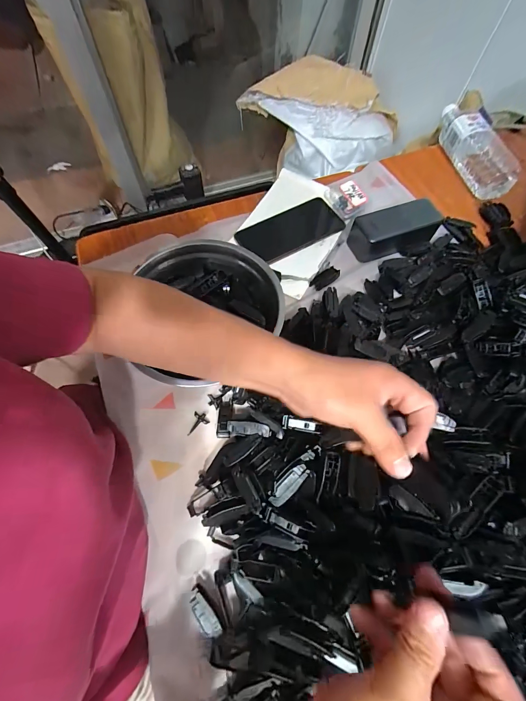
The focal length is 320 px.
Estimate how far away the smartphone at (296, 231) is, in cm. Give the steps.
Edge pixels: (246, 249), (332, 209)
True size across the view ≈ 15.2 cm
Size in the image = sqrt((332 - 246)^2 + (249 - 209)^2) = 95 px
Depth = focal length * true size / size in the image = 320 * 15.2 / 95 = 51.2 cm
